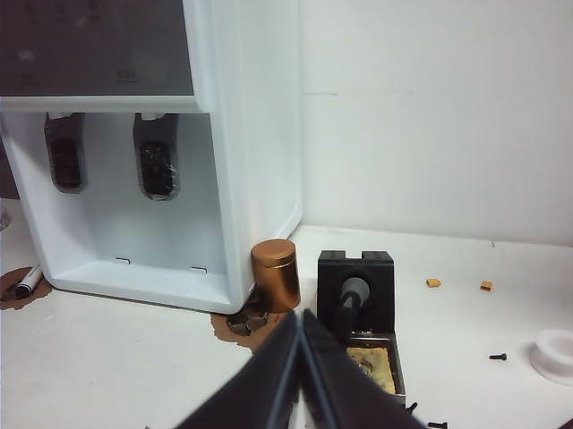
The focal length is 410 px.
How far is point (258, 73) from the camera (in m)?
0.403
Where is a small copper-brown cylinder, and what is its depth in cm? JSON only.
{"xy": [273, 256], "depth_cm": 40.9}
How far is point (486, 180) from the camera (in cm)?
53.8
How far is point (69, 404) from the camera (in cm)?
32.5
